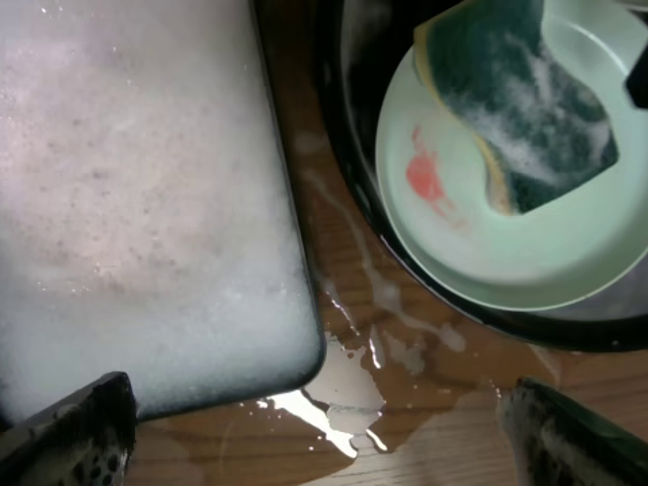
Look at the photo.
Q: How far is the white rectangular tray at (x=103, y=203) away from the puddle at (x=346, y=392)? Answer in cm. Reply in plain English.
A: Around 19 centimeters.
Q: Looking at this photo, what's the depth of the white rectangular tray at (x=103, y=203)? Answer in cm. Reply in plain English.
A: Around 25 centimeters.
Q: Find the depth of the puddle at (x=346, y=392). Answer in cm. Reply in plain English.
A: It's 28 centimeters away.
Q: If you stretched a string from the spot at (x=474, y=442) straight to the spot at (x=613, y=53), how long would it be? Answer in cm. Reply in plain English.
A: Looks like 26 centimeters.
